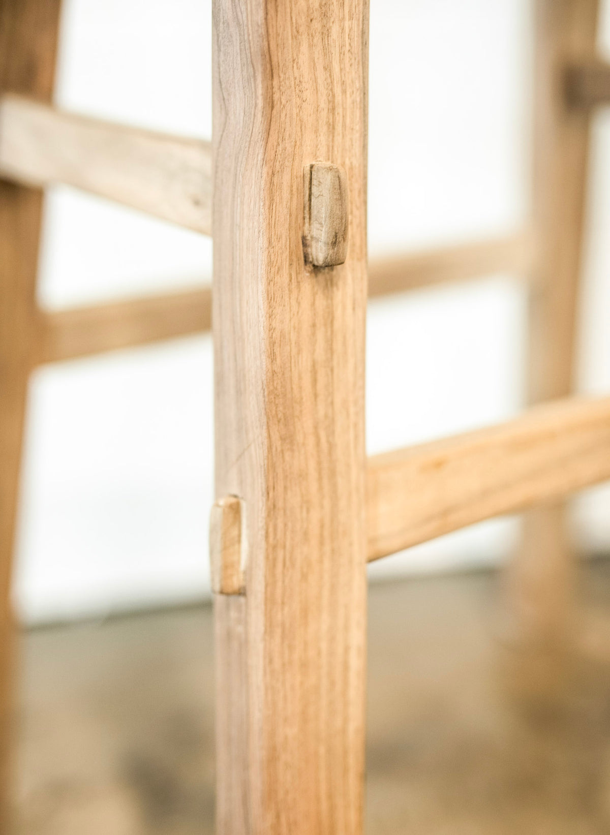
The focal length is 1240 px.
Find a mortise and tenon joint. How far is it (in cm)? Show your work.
Location: (325, 215)
Edge pixels: (325, 162), (325, 266)
Apparent size = 266 - 162 = 104 px
Actual size: about 3.0 cm
Distance from the camera = focal length * actual size / apparent size = 1240 * 3.0 / 104 = 35.8 cm
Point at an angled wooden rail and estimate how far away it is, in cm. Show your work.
Location: (197, 304)
Edge pixels: (40, 341), (528, 250)
Apparent size = sqrt((528 - 40)^2 + (341 - 250)^2) = 496 px
Actual size: about 21.8 cm
Distance from the camera = focal length * actual size / apparent size = 1240 * 21.8 / 496 = 54.5 cm
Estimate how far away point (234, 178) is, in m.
0.35
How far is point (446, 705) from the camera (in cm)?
67.0
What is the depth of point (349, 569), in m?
0.37
